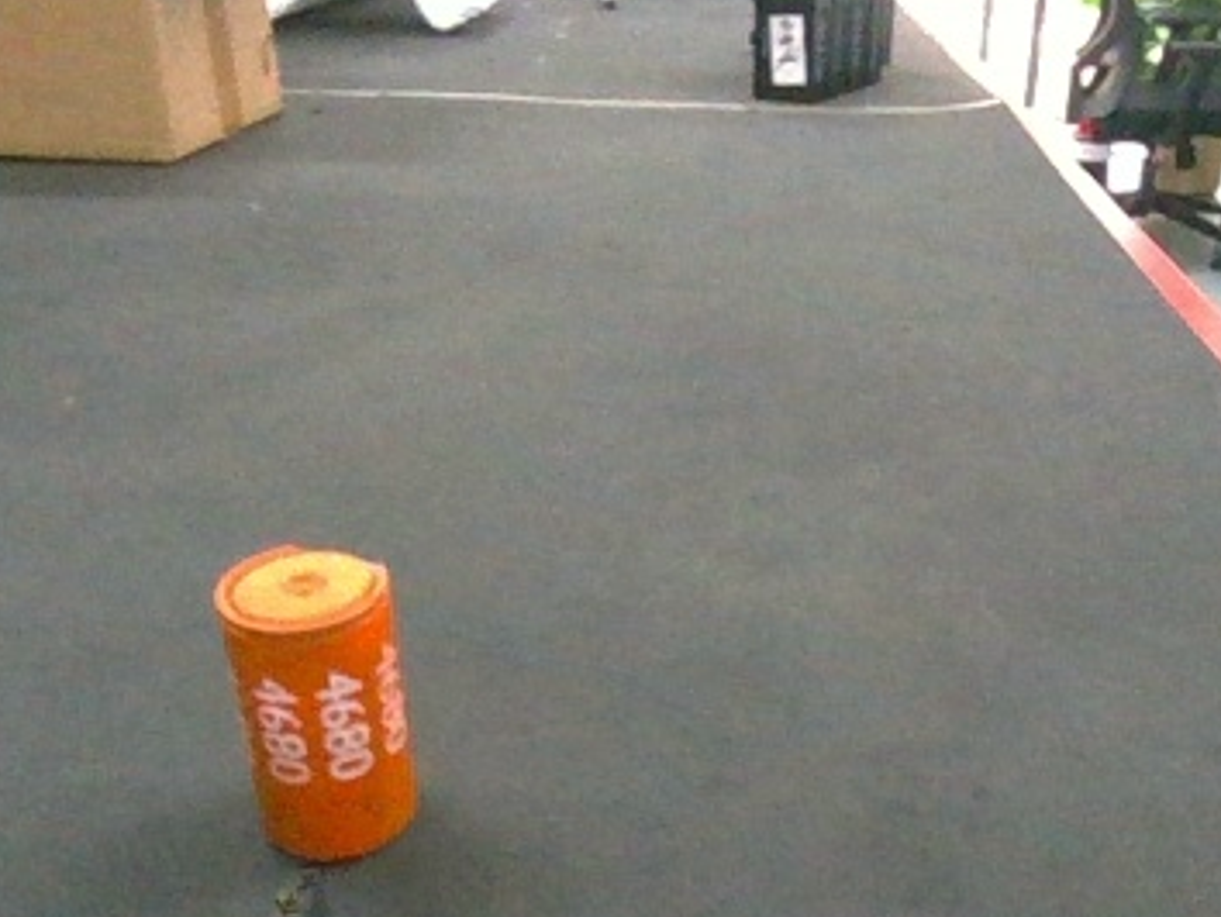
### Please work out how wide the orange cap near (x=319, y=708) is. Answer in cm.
4 centimetres

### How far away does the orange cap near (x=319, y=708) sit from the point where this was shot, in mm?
It's 364 millimetres away.

